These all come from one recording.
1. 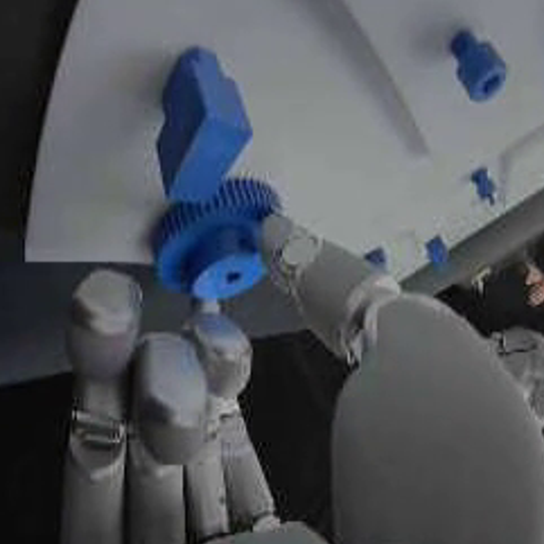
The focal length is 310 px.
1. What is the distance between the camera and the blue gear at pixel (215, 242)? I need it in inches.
About 4.7 inches from the camera.
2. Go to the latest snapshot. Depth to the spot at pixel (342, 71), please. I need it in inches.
3.6 inches.
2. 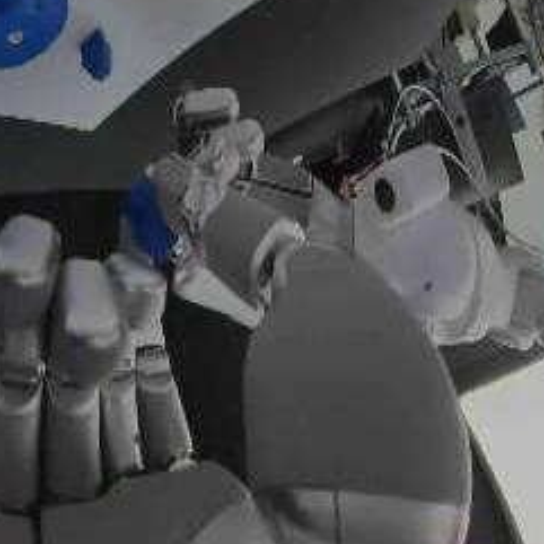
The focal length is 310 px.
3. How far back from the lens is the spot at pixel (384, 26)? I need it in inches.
Its depth is about 13.9 inches.
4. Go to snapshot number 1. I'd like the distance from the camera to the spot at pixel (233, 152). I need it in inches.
The depth is 2.6 inches.
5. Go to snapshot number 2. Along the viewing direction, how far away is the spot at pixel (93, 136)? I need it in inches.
I'd say 11.3 inches.
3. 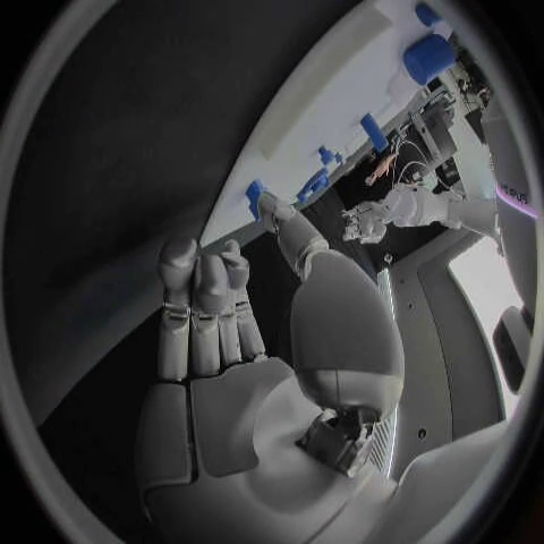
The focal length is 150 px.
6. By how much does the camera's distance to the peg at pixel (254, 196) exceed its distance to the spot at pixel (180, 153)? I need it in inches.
It's 2.6 inches deeper.
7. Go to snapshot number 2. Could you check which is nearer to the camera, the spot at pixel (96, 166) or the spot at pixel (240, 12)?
The spot at pixel (240, 12) sits closer.
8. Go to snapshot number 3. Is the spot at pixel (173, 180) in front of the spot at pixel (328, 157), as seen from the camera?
Yes.
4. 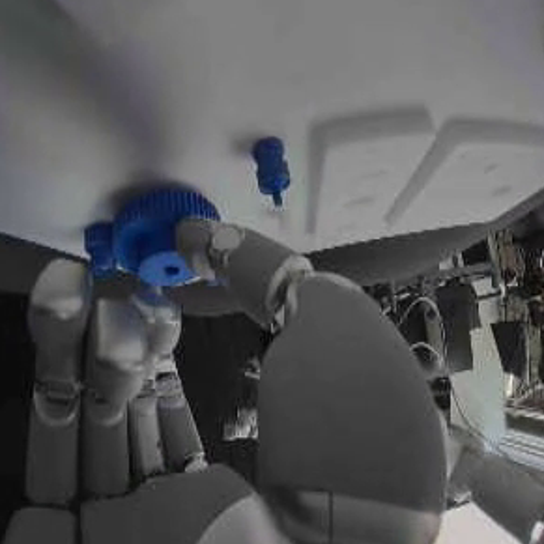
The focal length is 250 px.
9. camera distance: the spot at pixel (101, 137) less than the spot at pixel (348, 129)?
Yes.
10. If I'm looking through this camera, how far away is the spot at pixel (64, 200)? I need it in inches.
Roughly 3.6 inches from the viewpoint.
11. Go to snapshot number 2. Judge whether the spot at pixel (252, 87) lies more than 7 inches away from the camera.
Yes.
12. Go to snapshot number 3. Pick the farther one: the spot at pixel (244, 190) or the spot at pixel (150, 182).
The spot at pixel (244, 190), I'd say.
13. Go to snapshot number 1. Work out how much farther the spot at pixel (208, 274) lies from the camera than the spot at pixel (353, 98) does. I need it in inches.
0.8 inches behind.
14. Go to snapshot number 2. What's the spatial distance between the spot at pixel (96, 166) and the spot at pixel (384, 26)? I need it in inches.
Best guess: 16.6 inches.
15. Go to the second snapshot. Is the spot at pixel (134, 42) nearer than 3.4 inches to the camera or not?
No.
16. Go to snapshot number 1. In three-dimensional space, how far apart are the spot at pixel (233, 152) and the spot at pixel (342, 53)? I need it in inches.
Somewhere around 1.9 inches.
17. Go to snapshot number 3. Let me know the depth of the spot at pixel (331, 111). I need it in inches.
Depth: 3.1 inches.
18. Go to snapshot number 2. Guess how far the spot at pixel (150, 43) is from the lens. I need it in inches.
I'd estimate 7.8 inches.
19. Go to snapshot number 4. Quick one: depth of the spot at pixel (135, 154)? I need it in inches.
Estimated at 3.4 inches.
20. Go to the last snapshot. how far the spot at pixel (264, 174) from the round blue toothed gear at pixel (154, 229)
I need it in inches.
Close to 2.2 inches.
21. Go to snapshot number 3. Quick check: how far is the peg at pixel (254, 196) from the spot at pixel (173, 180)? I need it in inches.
~2.8 inches
